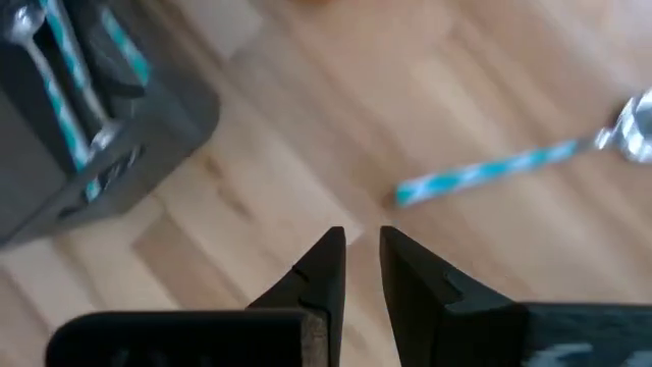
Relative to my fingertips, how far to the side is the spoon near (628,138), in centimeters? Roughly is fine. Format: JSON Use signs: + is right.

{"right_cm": 15}

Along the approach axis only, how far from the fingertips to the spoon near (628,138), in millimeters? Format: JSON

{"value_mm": 81}

